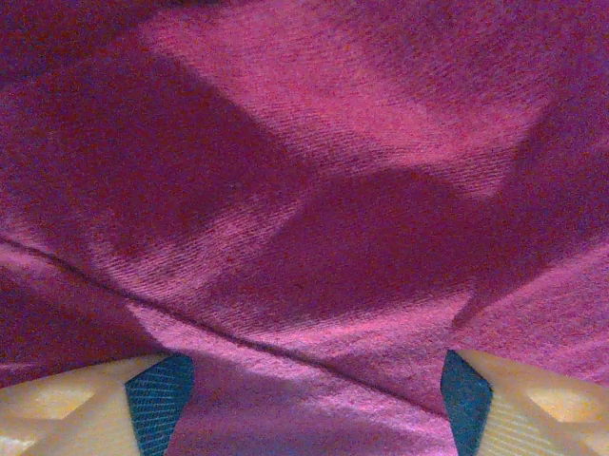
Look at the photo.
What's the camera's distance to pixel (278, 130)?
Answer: The camera sees pixel (278, 130) at a depth of 65 mm.
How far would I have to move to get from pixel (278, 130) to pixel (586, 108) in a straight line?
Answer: The vector from pixel (278, 130) to pixel (586, 108) has a length of 61 mm.
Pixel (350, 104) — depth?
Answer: From the viewpoint of this photo, pixel (350, 104) is 67 mm away.
